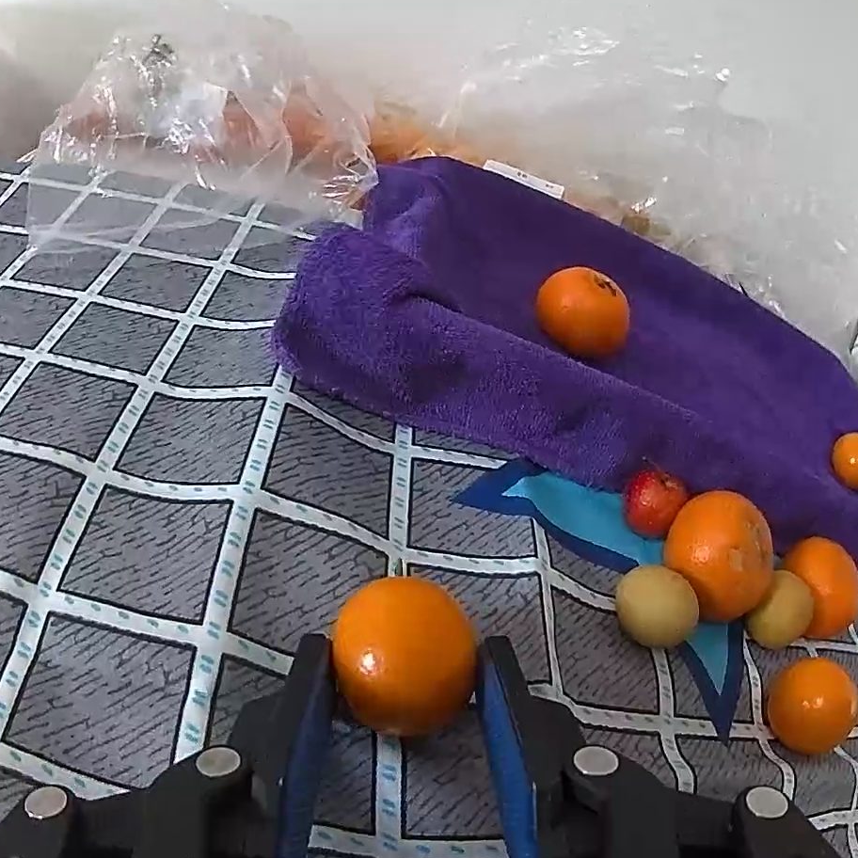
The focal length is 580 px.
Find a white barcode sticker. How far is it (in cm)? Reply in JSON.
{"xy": [551, 189], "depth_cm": 34.1}
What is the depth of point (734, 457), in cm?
18.4
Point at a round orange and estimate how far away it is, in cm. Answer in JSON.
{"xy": [405, 643], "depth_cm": 10.6}
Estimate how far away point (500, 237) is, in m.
0.300
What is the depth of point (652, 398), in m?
0.176
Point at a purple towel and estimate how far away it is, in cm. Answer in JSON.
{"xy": [405, 317], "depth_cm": 16.1}
